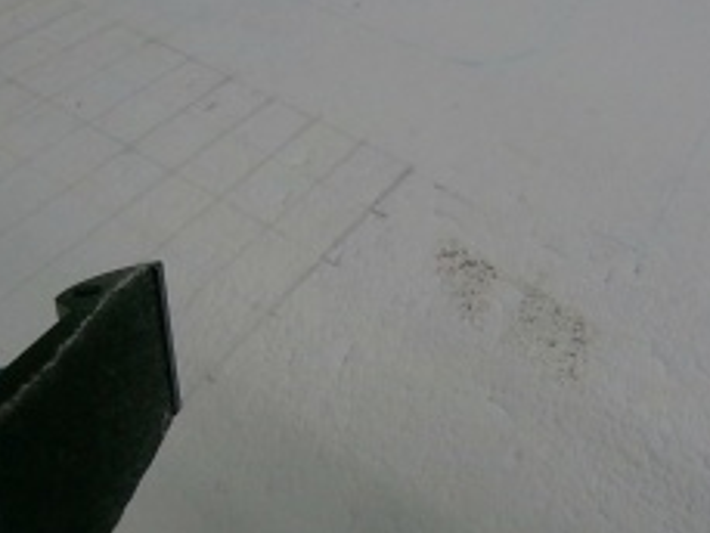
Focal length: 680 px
The depth of the surface at (683,333) is 17.8 cm.
The depth of the surface at (516,41) is 26.6 cm.
The depth of the surface at (386,379) is 16.7 cm.
The depth of the surface at (404,221) is 20.1 cm.
The depth of the surface at (261,26) is 26.7 cm.
The depth of the surface at (116,215) is 20.0 cm.
The scene depth at the surface at (370,240) is 19.6 cm.
Measured in 3D, the distance from the surface at (370,240) to the surface at (516,41) is 12.3 cm.
